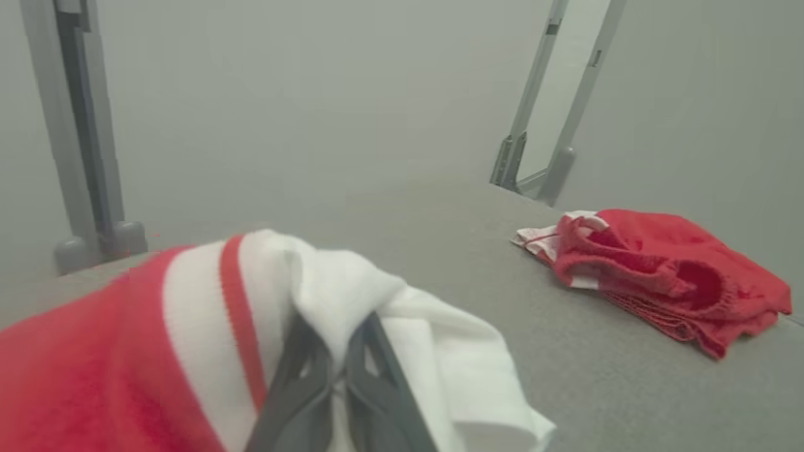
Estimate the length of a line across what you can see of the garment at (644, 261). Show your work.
True size ≈ 17.4 cm
Opposite edges: (560, 219), (771, 325)
Size in the image = √((771 - 560)² + (325 - 219)²) = 236 px
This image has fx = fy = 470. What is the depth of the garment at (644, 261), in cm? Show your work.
Depth = focal length · true size / size in the image = 470 · 17.4 / 236 = 34.7 cm
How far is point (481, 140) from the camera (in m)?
1.120
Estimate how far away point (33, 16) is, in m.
0.452
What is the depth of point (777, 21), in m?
0.750
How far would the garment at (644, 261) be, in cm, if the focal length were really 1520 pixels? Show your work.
Depth = focal length · true size / size in the image = 1520 · 17.4 / 236 = 112.1 cm
